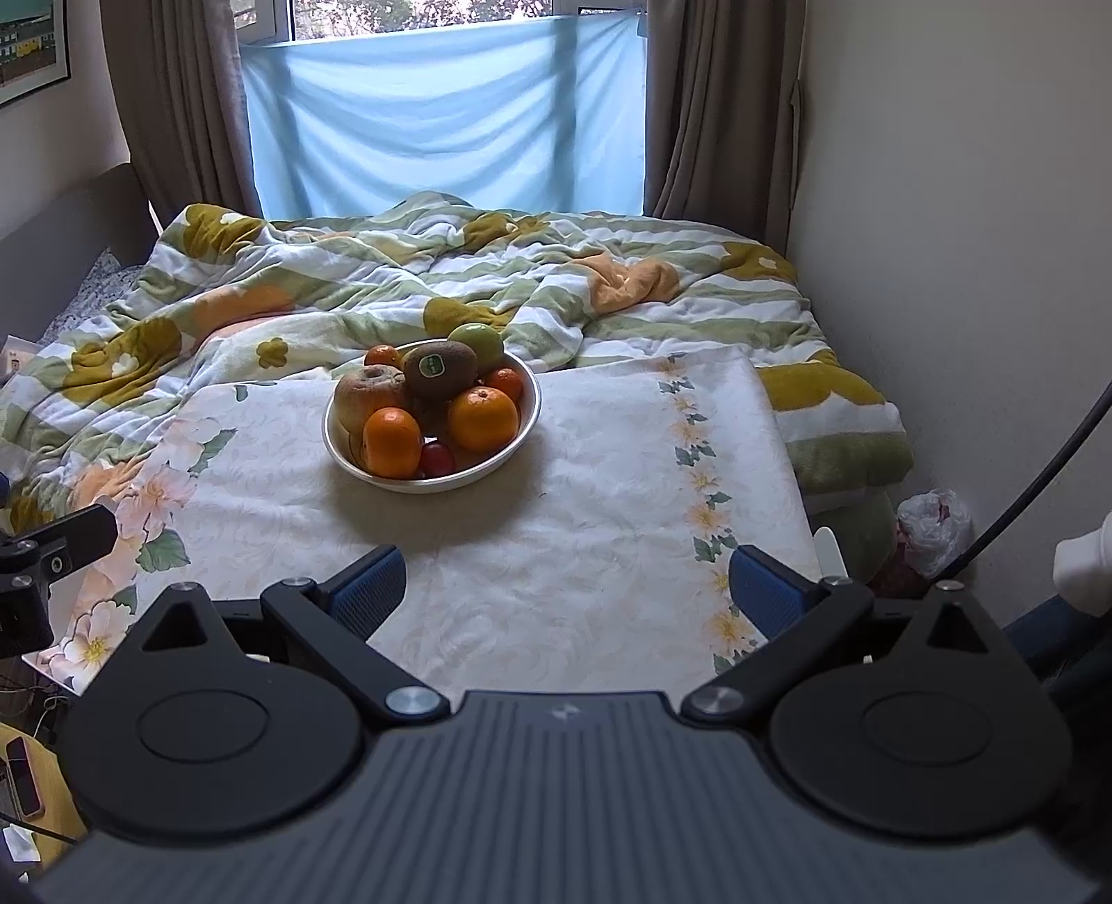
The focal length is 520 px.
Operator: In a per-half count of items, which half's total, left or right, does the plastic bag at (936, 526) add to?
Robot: right
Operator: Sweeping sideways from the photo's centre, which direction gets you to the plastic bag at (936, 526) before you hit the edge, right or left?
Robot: right
